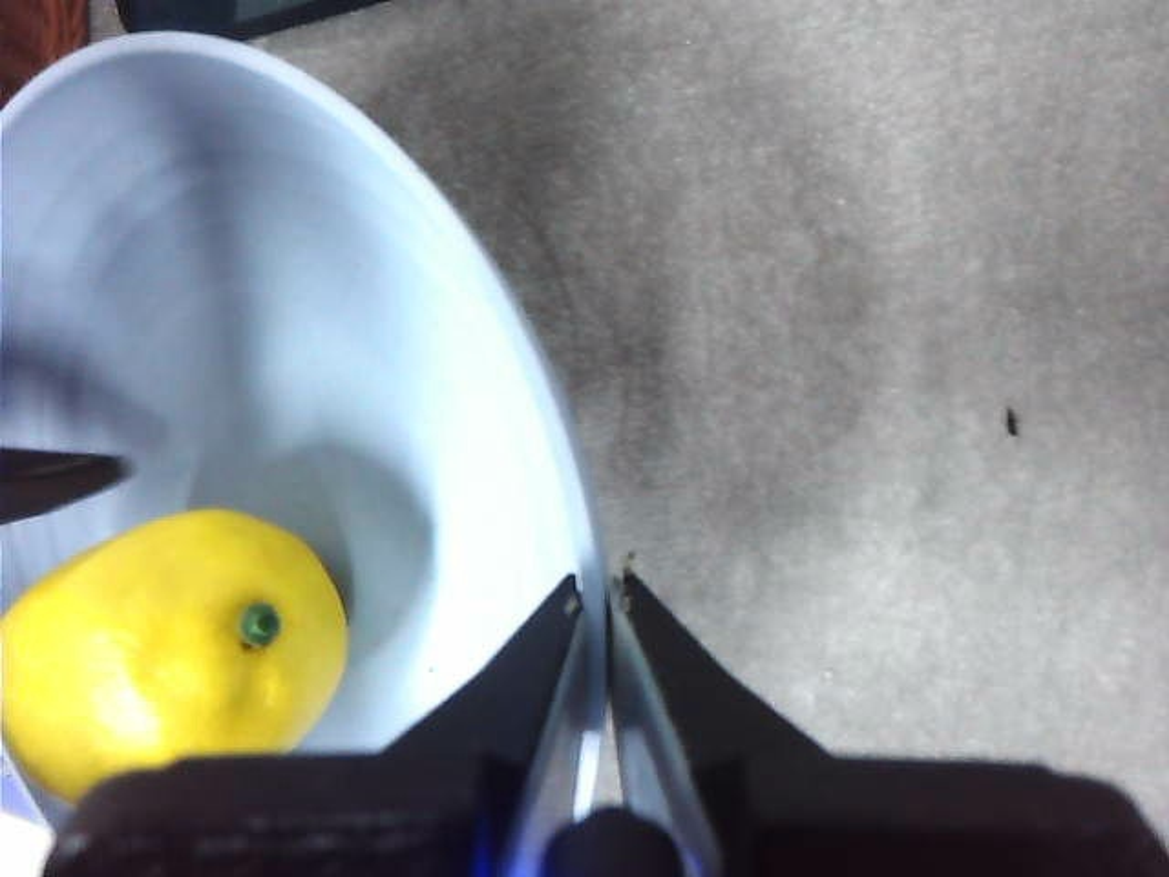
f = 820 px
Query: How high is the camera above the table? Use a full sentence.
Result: The camera is 188 millimeters above the table.
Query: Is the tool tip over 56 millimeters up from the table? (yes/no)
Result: yes
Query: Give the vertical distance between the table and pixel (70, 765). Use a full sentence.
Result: Relative to the table, the height of pixel (70, 765) is 103 millimeters.
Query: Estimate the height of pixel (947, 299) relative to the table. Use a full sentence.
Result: Pixel (947, 299) is 0 millimeters above the table.
